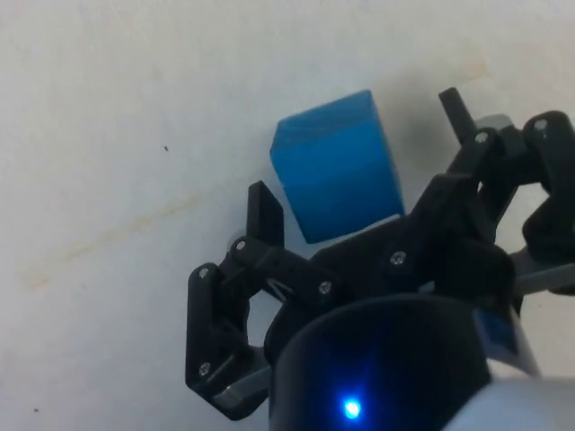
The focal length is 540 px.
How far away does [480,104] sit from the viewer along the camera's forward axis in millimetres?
273

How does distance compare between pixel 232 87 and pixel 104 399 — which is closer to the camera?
pixel 232 87

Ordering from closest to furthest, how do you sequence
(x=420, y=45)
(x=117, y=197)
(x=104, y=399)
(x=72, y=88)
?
(x=420, y=45) → (x=72, y=88) → (x=117, y=197) → (x=104, y=399)

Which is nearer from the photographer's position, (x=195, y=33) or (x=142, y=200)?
(x=195, y=33)

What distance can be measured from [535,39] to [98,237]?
25.6cm

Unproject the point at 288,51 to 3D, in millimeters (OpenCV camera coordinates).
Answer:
(0, -85, 268)

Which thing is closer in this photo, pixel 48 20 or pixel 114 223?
pixel 48 20

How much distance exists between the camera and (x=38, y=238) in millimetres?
329

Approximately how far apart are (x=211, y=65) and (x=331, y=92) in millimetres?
62

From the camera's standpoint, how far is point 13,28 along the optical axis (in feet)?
0.891

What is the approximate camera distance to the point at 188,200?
310 millimetres

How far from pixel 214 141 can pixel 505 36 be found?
0.497 ft

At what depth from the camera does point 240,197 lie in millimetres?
307

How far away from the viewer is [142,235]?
32.3 centimetres

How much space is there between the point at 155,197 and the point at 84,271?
7.2cm

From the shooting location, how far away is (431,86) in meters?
0.271

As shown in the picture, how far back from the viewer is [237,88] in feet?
0.912

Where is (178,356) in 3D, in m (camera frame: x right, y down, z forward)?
(-0.074, 0.087, 0.366)

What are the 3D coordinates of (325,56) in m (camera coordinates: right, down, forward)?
(0.018, -0.083, 0.267)

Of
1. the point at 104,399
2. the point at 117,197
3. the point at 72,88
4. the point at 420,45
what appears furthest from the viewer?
the point at 104,399

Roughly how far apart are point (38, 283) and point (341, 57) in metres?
0.231

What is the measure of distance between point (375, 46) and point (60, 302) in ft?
0.808

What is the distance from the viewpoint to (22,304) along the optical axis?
35.3 centimetres
